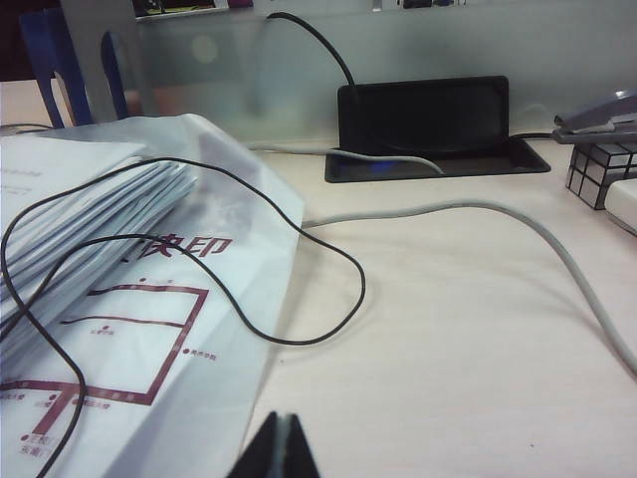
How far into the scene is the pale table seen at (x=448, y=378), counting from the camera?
around 28.3 cm

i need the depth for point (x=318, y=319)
around 33.6 cm

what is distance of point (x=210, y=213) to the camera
around 41.6 cm

